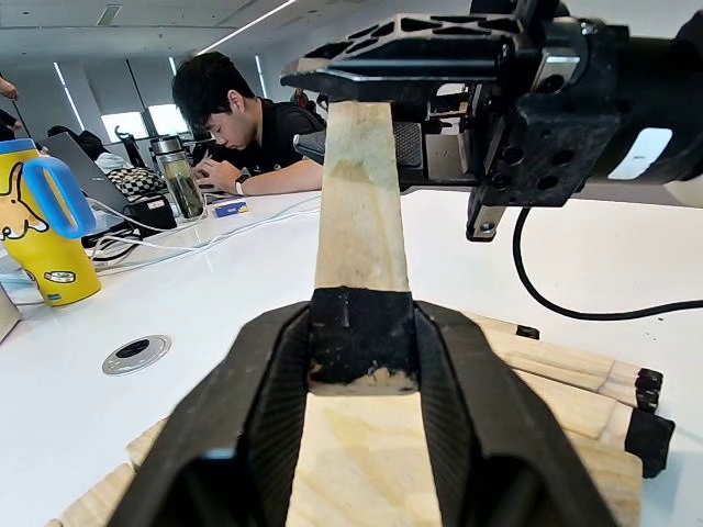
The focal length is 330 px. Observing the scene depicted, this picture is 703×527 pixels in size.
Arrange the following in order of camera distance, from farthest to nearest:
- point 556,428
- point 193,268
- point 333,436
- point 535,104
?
1. point 193,268
2. point 333,436
3. point 535,104
4. point 556,428

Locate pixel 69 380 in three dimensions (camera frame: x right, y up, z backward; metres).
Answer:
(-0.263, -0.084, -0.301)

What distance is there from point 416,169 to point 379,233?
83 mm

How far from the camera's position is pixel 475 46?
0.118 metres

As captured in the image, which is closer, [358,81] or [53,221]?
[358,81]

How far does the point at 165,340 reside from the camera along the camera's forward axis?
332 mm

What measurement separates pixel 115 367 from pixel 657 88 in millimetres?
400

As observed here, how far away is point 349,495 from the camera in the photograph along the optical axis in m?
0.153

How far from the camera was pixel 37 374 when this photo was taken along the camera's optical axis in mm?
317

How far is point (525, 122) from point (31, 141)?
22.42 inches

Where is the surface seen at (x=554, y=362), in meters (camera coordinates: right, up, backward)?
(0.127, -0.049, -0.216)

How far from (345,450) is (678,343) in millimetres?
257

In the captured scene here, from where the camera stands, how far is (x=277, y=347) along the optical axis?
0.231ft

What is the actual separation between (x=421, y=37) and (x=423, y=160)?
60 mm

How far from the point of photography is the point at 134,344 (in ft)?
1.092

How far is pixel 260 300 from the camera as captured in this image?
0.389 m

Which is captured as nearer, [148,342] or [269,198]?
[148,342]

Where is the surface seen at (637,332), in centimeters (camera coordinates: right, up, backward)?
(21.7, -3.4, -25.9)

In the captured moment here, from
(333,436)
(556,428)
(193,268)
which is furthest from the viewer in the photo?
(193,268)

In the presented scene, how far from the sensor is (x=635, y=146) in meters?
0.125

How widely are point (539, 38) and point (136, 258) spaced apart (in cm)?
67.2

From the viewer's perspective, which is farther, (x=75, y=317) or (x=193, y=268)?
(x=193, y=268)

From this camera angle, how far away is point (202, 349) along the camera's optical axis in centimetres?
31.5
